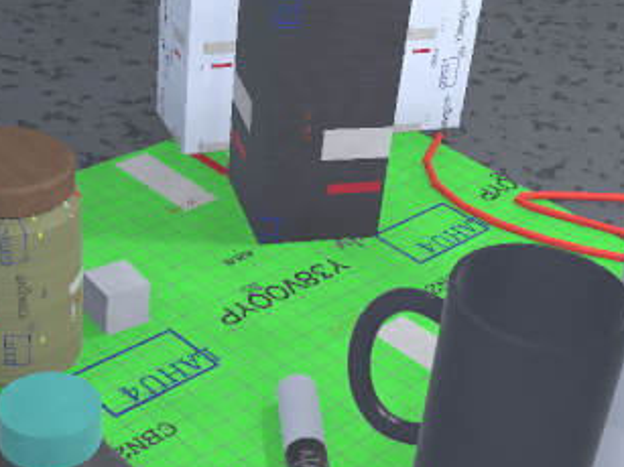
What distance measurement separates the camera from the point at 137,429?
22.20 inches

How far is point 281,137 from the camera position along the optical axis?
2.194 feet

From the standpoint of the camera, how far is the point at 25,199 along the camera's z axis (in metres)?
0.527

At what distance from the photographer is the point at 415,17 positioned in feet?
2.595
